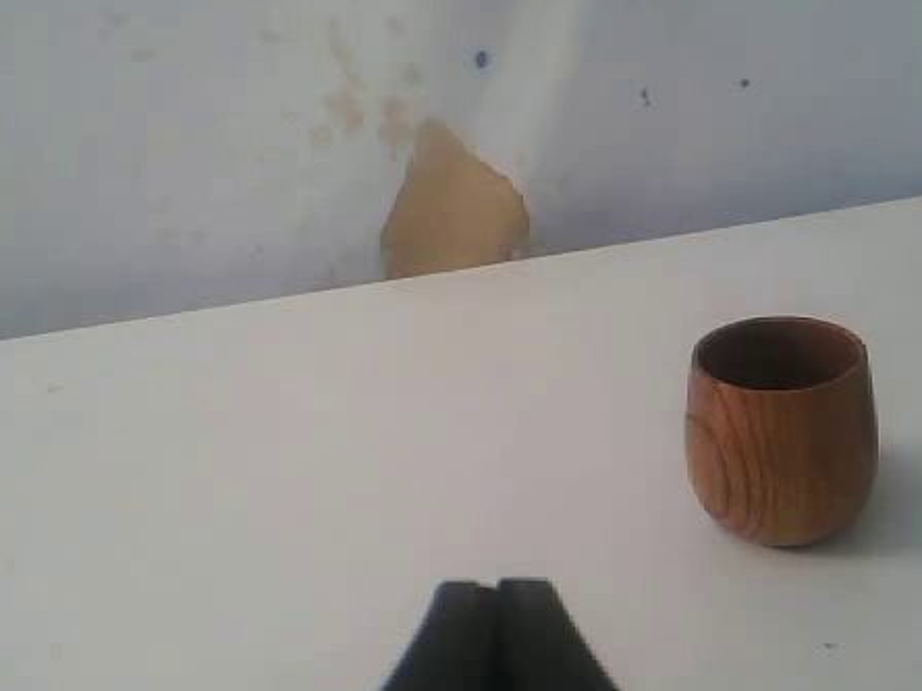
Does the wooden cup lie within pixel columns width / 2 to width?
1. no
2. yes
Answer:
2
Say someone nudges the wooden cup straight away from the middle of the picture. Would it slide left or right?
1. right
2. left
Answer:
1
